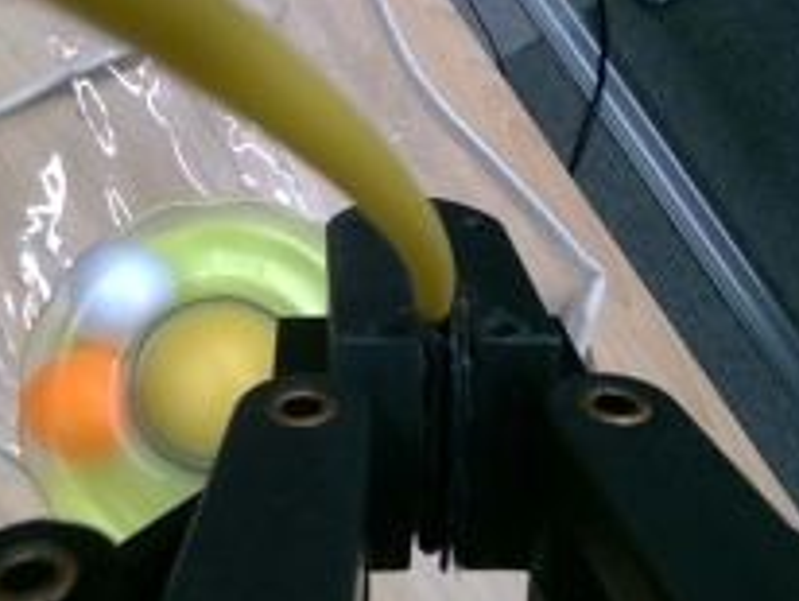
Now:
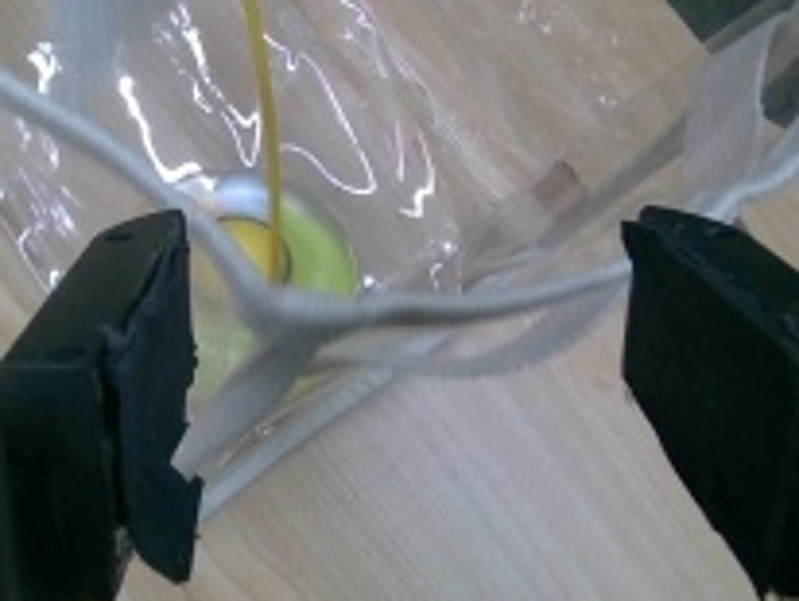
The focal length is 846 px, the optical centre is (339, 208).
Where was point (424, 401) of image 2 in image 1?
hidden
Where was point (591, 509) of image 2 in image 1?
[429, 585]
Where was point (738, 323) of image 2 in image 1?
on the gripper
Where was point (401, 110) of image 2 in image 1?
hidden
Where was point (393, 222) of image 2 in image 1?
hidden
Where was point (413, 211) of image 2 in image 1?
hidden
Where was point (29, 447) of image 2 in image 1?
on the gripper
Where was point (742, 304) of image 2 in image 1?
on the gripper
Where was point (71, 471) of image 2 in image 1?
on the gripper
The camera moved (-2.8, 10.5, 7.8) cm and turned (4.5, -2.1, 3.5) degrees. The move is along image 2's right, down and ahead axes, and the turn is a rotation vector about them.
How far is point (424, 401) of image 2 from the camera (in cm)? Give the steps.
Same point in image 1: hidden, so can't triangulate
Depth ≈ 34.8 cm
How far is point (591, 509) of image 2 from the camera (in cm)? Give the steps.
Same point in image 1: (429, 585)
Lens distortion: small
With the camera's turn undone = (429, 585) rotated by (-4.5, 2.1, -3.5) degrees = (491, 662)
Shift in y = 662 - 509 = 153 px
Pixels from centre = 662 - 208 = 454 px
Depth = (focal length · move down - pixels from centre · move ahead) / shift = (846 · 10.5 - 454 · 7.8) / 153 = (8883 - 3541.2) / 153 = 5341.8 / 153 = 34.9 cm
